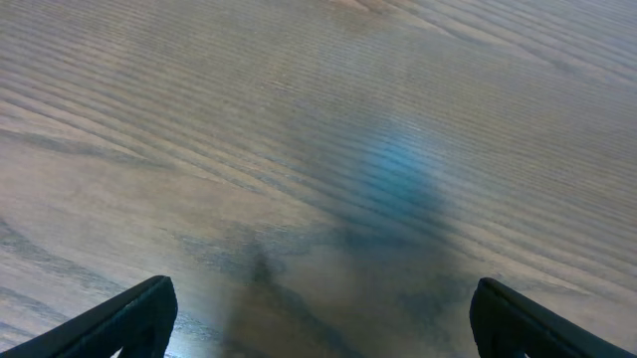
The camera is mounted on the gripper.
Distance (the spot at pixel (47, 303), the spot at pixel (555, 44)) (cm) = 39
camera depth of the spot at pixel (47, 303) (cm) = 15
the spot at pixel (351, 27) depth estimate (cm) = 25
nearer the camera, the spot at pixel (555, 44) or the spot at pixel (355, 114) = spot at pixel (355, 114)
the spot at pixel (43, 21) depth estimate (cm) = 21
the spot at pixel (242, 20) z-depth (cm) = 24
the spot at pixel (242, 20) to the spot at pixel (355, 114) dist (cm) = 11
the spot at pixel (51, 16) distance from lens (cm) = 22
